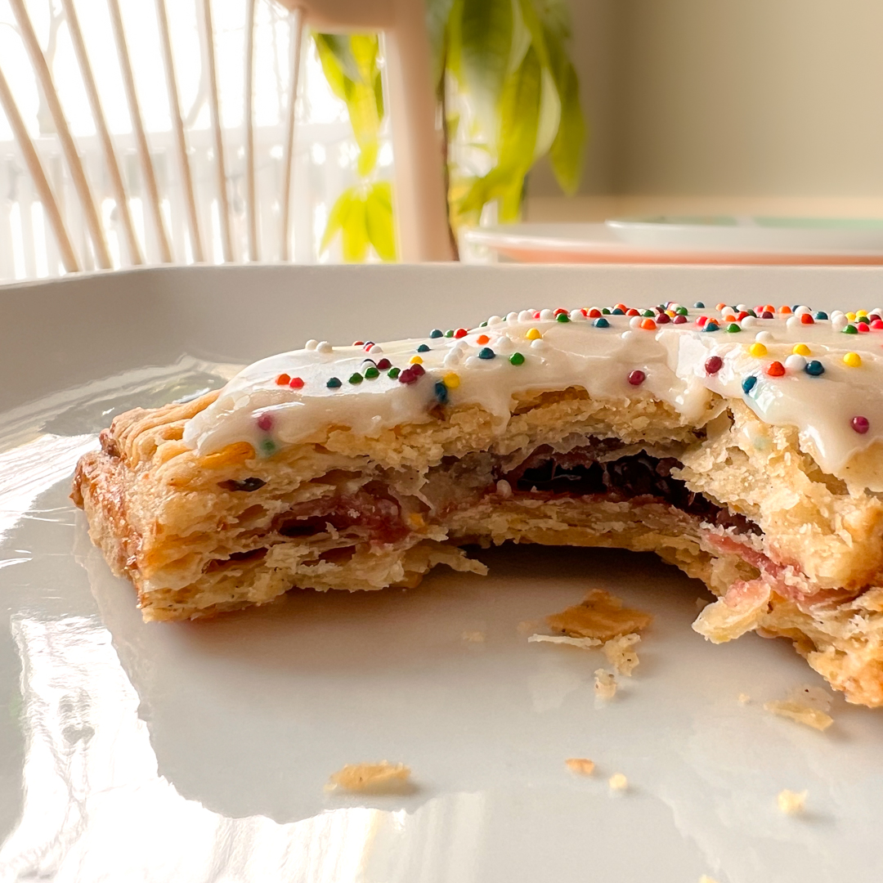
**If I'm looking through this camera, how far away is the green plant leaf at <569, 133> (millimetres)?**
Approximately 946mm.

